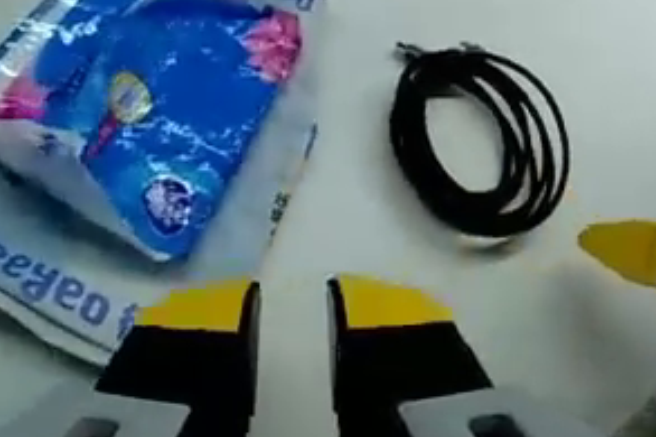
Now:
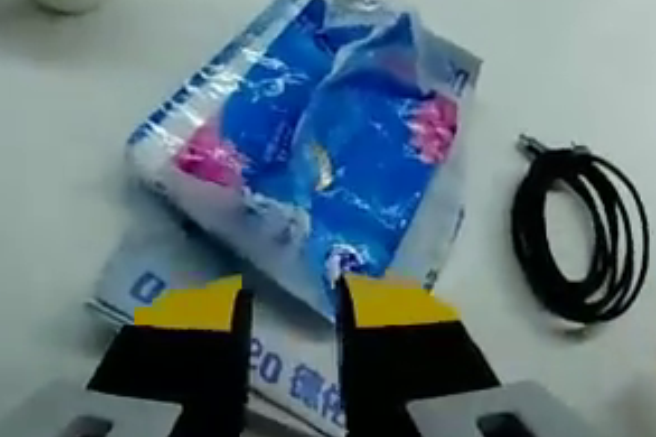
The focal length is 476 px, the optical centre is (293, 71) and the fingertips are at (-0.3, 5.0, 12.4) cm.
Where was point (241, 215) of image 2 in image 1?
[45, 155]
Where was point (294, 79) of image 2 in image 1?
[105, 17]
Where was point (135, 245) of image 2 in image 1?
out of view
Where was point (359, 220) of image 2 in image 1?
[184, 148]
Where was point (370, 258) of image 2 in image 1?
[201, 188]
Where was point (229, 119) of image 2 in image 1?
[43, 67]
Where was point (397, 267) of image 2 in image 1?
[238, 196]
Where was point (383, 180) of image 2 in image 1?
[213, 104]
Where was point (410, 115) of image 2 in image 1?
[246, 35]
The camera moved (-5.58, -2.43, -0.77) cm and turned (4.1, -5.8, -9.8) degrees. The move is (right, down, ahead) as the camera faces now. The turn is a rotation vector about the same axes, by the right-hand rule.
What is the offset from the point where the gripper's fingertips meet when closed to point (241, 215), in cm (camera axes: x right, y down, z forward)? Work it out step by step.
Same point in image 1: (45, 155)
Lens distortion: too large to triangulate
Depth by eye ~ 14.7 cm
Right of the camera ~ -1.7 cm
Down from the camera ~ 4.6 cm
From the fingertips = (right, down, depth) - fingertips = (-1.7, 4.6, 14.7) - (-0.3, 5.0, 12.4) = (-1.4, -0.4, 2.3) cm
Between the fingers? no
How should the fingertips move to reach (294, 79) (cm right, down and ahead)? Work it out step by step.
Same point in image 1: (105, 17)
Lens distortion: too large to triangulate
Depth by eye ~ 21.0 cm
Right of the camera = (x - centre x) * depth / focal length = (294 - 293) * 21.0 / 476 = 0.0 cm
Down from the camera = (y - centre y) * depth / focal length = (79 - 71) * 21.0 / 476 = 0.4 cm
From the fingertips = (right, down, depth) - fingertips = (0.0, 0.4, 21.0) - (-0.3, 5.0, 12.4) = (0.3, -4.6, 8.6) cm
Between the fingers? no
